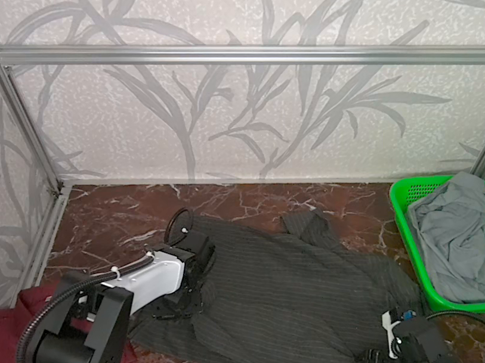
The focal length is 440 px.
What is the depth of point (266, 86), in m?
1.062
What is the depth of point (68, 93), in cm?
106.7
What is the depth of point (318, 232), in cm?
113.1
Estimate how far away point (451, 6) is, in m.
0.918
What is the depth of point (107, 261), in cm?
108.3
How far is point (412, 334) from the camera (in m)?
0.671
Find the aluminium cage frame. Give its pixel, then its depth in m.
(5, 58), 0.964 m
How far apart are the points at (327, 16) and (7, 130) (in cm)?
79.0
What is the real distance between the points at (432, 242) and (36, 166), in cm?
105.2
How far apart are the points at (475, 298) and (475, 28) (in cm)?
59.2
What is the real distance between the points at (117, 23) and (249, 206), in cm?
54.2
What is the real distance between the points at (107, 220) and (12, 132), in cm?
31.3
